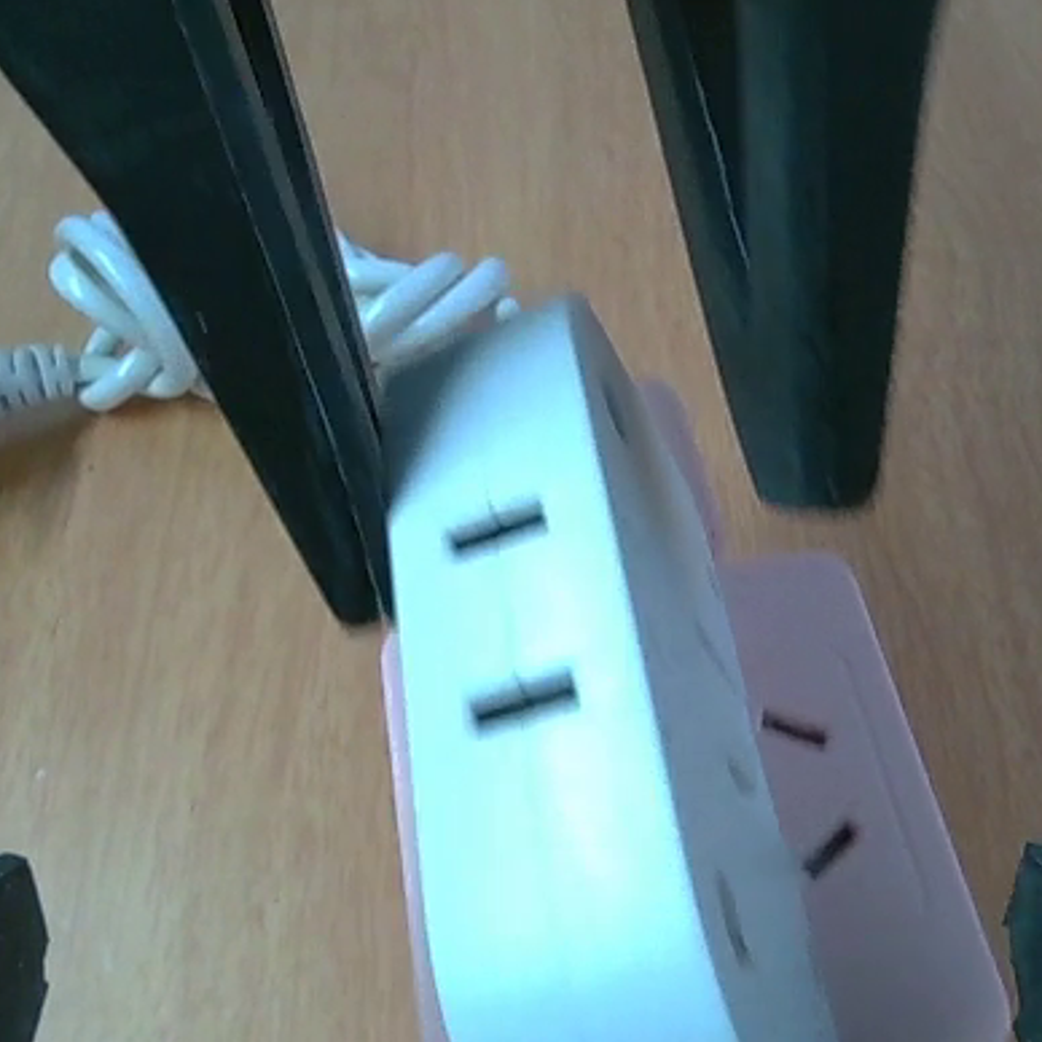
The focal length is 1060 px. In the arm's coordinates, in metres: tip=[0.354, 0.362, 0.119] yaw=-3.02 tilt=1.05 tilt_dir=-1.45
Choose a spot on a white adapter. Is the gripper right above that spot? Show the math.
White adapter: pixel (637, 1016)
Where the gripper would land: (520, 914)
Offset right in the image: about 0.006 m
Offset up in the image: about -0.015 m
Image right, in the arm's axes = (cos(yaw), sin(yaw)) = (cos(-3.02), sin(-3.02)) = (-0.993, -0.121)
Image up, in the arm's axes = (-sin(yaw), cos(yaw)) = (0.121, -0.993)
Move = offset right * image right + offset up * image up = 0.006 * (-0.993, -0.121) + (-0.015) * (0.121, -0.993) = (-0.008, 0.014) m
Goal = tip + move = (0.354, 0.362) + (-0.008, 0.014) = (0.346, 0.376) m
Distance to move = sqrt((-0.008)^2 + 0.014^2) = 0.016 m
Lined up (within 0.02 m)? 0.016 < 0.02, so yes
